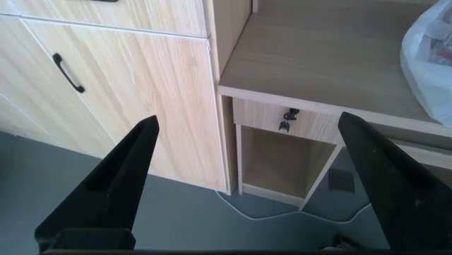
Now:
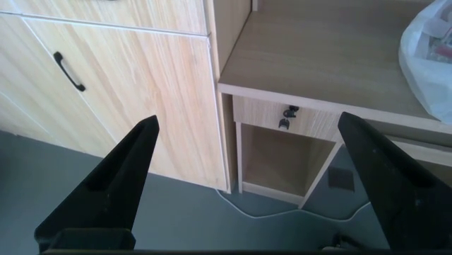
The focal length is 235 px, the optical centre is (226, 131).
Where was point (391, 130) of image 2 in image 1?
[393, 133]
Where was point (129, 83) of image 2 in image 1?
[129, 85]
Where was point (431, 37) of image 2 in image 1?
[432, 40]
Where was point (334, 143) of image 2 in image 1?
[334, 145]
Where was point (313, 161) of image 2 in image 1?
[313, 163]
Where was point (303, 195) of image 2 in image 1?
[303, 197]
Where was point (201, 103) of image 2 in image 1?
[201, 105]
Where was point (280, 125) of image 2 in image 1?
[280, 128]
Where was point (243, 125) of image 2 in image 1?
[243, 127]
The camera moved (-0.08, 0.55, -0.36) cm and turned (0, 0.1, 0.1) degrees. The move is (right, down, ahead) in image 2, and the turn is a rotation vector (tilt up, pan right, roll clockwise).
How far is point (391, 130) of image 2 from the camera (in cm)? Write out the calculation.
Match in image 1: (393, 133)
Lens distortion: small
With the camera's turn undone = (393, 133) rotated by (0, -0.1, -0.1) degrees = (392, 133)
Parallax in y = 133 - 130 = 3 px, too small to triangulate
Depth ~ 52.5 cm
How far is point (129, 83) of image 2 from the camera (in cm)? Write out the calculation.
Match in image 1: (129, 85)
Lens distortion: small
With the camera's turn undone = (129, 85) rotated by (0, -0.1, -0.1) degrees = (128, 85)
Parallax in y = 85 - 83 = 2 px, too small to triangulate
Depth ~ 59.8 cm
